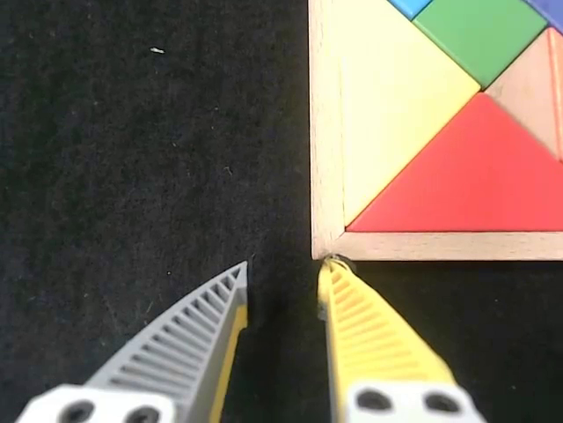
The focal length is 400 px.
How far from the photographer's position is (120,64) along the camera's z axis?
0.146m

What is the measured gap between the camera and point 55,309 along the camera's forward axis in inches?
5.35

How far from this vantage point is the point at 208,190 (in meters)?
0.140

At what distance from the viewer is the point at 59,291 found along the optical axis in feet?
0.448

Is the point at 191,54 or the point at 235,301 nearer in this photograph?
the point at 235,301

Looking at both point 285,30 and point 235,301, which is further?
point 285,30

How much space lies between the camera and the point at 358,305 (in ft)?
0.341

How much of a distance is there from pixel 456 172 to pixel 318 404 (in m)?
0.090

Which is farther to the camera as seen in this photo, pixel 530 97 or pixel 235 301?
pixel 530 97

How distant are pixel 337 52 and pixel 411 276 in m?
0.082

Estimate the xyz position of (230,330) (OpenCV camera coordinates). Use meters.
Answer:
(-0.011, 0.032, 0.104)

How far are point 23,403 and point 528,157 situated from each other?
189 mm

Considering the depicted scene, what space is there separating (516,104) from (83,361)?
17.2cm

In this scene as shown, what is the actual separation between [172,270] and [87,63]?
8.1cm

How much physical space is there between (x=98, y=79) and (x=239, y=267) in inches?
3.40

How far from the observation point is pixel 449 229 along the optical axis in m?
0.134

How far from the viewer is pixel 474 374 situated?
13.3cm

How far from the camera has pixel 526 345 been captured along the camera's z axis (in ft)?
0.439

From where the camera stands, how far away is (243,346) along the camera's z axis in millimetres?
134

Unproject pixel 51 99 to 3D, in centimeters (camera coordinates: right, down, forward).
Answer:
(-7.9, -3.8, 14.4)

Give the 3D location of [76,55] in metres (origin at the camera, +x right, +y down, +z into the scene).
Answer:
(-0.071, -0.055, 0.146)
